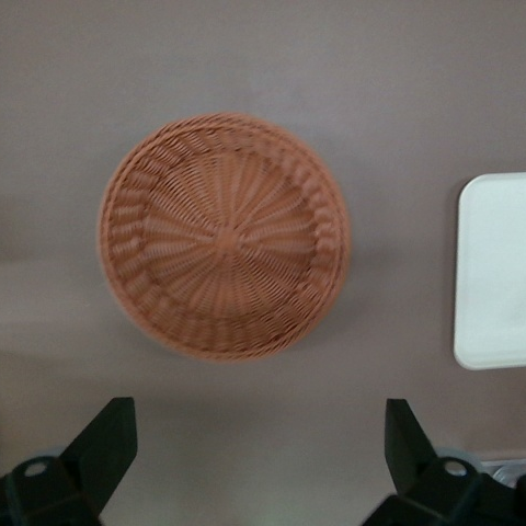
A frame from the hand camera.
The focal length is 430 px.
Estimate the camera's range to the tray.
57.4 cm
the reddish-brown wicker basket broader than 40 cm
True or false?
false
